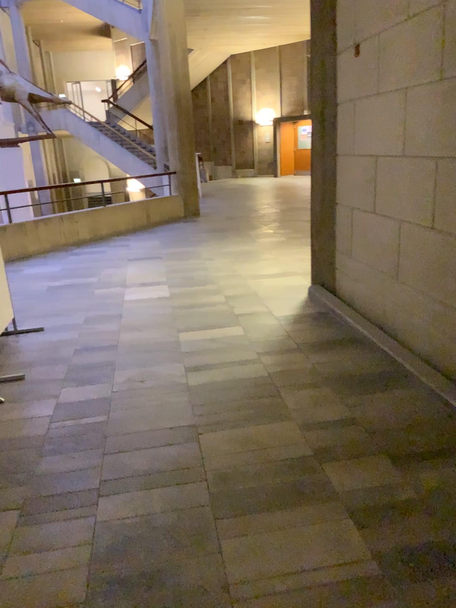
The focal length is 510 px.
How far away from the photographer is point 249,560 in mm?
1719

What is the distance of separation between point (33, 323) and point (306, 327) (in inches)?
88.8

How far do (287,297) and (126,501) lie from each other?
2.76 meters

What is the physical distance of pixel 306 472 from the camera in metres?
2.16

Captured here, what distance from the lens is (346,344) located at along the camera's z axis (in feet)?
11.3

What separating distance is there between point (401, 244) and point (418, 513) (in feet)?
6.19

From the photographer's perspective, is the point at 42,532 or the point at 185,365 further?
the point at 185,365

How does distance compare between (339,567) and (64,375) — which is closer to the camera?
(339,567)

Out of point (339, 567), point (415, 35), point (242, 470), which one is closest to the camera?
point (339, 567)

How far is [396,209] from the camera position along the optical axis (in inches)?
131

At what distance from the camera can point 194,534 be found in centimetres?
185

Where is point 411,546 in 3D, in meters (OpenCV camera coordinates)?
(0.63, 0.86, 1.74)

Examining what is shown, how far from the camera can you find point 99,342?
377 cm

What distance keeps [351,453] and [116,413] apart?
4.10ft

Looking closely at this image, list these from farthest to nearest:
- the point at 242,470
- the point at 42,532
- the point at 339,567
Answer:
the point at 242,470 → the point at 42,532 → the point at 339,567

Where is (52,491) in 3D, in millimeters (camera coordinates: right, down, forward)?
(-735, 818, 2127)

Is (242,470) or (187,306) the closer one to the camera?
(242,470)

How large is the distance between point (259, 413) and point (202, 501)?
2.35ft

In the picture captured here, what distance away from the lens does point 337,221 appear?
437 cm

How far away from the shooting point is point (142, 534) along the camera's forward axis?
1868 millimetres

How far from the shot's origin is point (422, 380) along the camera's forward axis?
2.85 m

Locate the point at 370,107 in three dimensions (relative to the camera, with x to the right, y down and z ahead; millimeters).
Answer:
(1009, -1339, 3555)

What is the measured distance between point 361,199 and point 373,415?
190 cm
